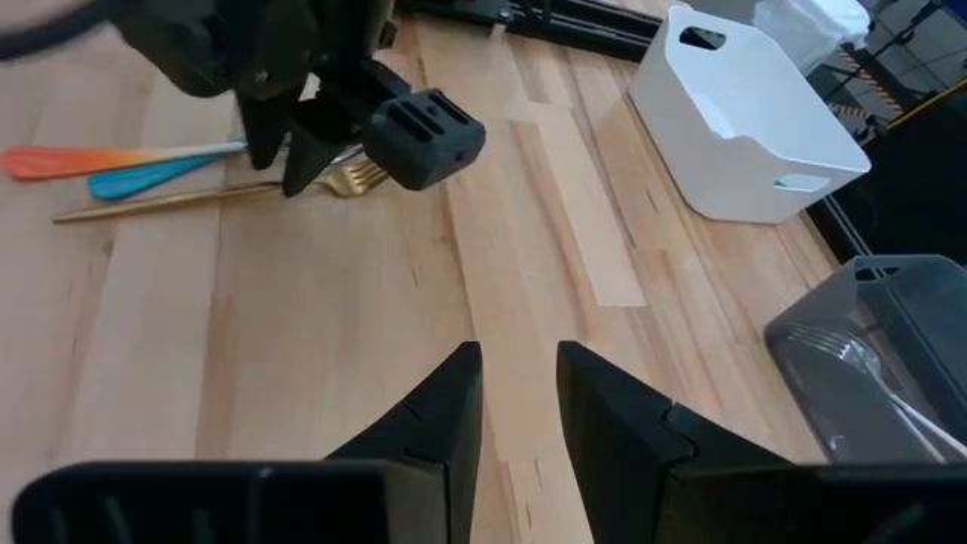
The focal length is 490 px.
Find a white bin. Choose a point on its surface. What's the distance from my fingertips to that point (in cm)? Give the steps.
Where the fingertips would meet: pixel (527, 358), depth ≈ 10.9 cm
White bin: pixel (760, 151), depth ≈ 36.2 cm
Forward = object depth - fingertip depth = 36.2 - 10.9 = 25.3 cm
Right of the fingertips ≈ 19.9 cm
Down from the fingertips ≈ -11.0 cm
Distance = √(forward² + right² + down²) = √(25.3² + 19.9² + (-11.0)²) = 34.0 cm
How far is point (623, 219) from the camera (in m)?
0.39
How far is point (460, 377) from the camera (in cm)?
8.5
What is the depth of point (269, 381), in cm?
23.3
